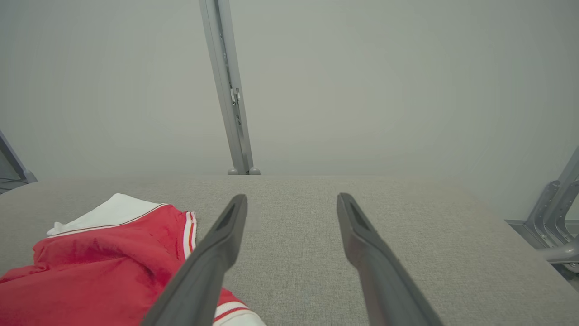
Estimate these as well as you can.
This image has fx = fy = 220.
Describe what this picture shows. Two dark gripper fingers reach over a speckled grey-beige surface with a crumpled red and white garment at the left, with metal framing and a plain pale backdrop behind.
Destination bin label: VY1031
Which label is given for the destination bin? VY1031
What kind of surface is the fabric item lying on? A flat, speckled grey-beige surface
Work out whether the spot at (139,200) or the post located at (226,91) is the more distant one. The post located at (226,91) sits farther back.
Give me the range from the camera to the spot at (391,197). 0.381 m, roughly.
please estimate depth for the spot at (491,76) Close to 0.545 m.
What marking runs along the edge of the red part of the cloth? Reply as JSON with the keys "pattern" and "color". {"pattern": "stripes", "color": "white"}
